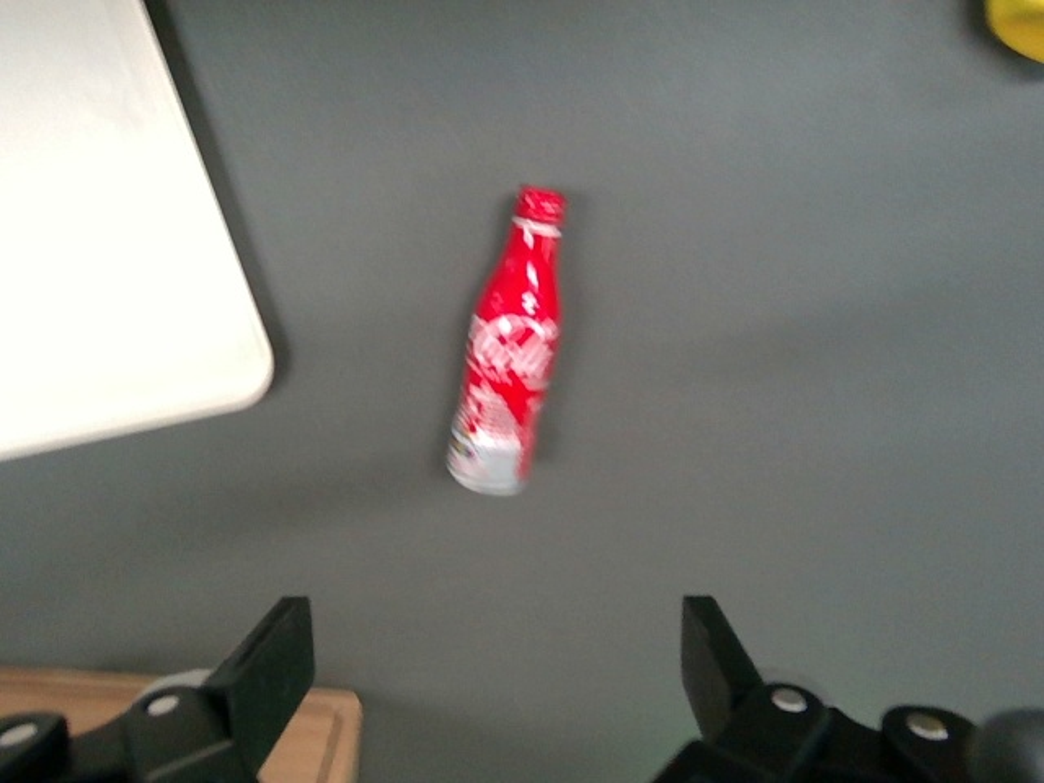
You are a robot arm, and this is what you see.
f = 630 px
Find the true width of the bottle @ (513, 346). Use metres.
0.052 m

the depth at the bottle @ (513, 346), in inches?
14.3 in

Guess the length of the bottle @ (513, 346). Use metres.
0.188 m

